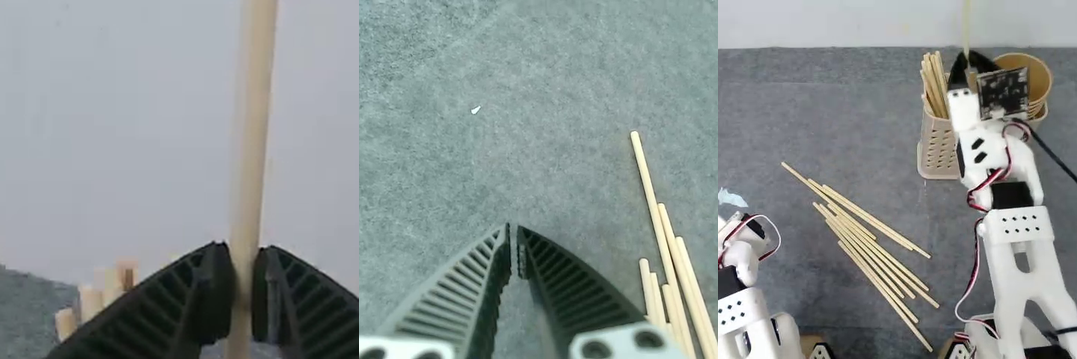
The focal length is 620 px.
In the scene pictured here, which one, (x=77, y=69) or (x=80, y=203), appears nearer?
(x=77, y=69)

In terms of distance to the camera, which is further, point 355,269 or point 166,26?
point 355,269

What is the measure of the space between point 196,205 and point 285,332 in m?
0.331

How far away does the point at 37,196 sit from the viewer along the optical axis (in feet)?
1.524

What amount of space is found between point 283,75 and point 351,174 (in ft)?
0.263

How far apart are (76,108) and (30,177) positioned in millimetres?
65

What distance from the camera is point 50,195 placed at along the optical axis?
1.514 ft

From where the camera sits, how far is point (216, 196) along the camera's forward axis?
42.9 cm

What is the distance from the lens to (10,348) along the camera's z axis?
407 millimetres

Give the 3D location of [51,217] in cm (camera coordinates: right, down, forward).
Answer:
(-8.9, 2.6, 46.9)

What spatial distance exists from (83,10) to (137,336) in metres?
0.325

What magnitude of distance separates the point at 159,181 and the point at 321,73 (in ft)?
0.443

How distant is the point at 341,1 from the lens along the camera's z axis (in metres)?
0.348

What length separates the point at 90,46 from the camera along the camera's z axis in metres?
0.403

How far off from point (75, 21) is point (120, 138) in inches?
3.18

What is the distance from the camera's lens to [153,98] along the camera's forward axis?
0.408 m

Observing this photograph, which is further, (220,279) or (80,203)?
(80,203)

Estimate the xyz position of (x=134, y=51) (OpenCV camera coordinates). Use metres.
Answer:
(-0.028, -0.080, 0.397)

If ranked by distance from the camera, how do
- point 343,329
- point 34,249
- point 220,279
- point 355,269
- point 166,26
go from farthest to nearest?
1. point 34,249
2. point 355,269
3. point 166,26
4. point 220,279
5. point 343,329

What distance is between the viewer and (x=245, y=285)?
12.9 cm

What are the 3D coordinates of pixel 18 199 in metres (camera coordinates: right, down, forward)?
(-0.112, 0.013, 0.469)

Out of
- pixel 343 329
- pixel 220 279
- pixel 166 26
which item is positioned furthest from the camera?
pixel 166 26

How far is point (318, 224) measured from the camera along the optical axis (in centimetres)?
41.8
